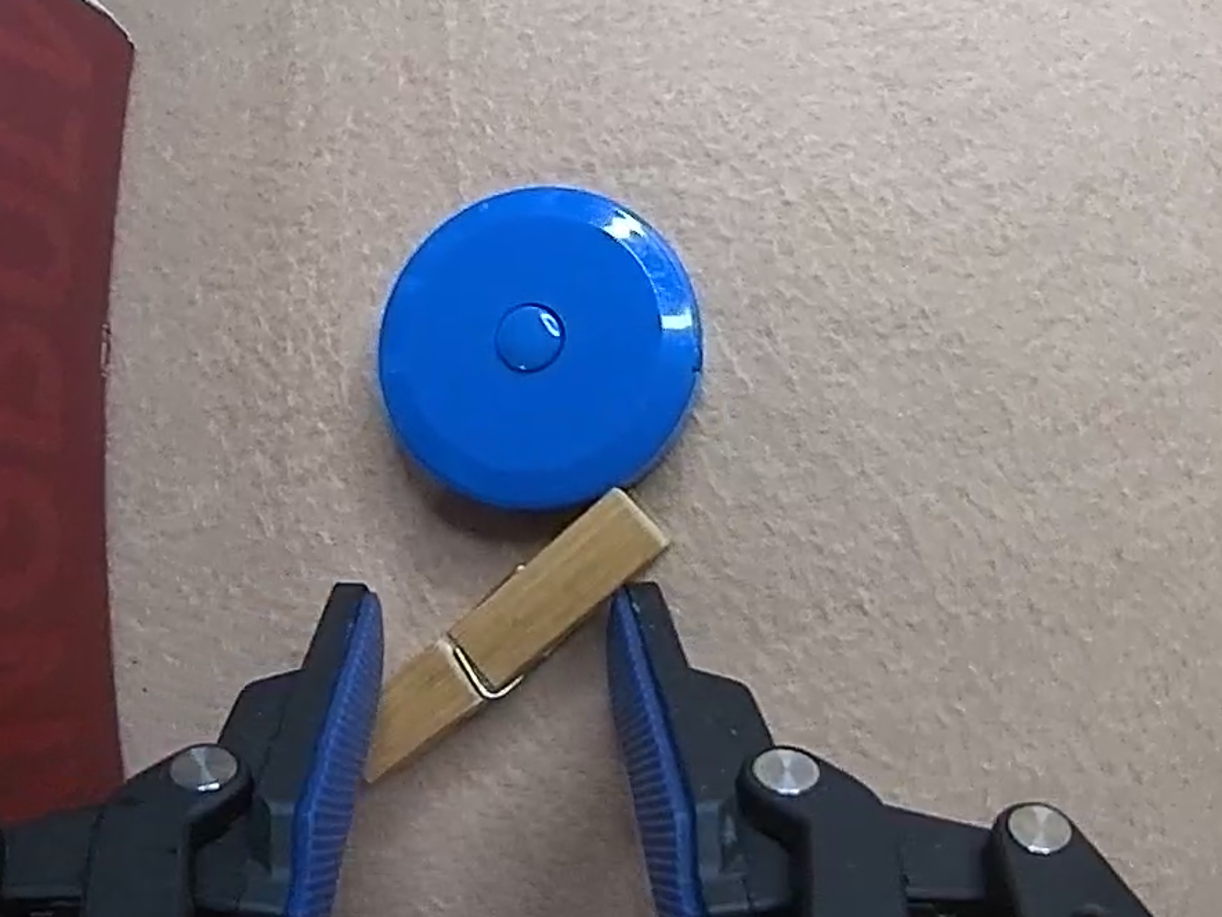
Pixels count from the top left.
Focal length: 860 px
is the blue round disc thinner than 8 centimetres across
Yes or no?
Yes.
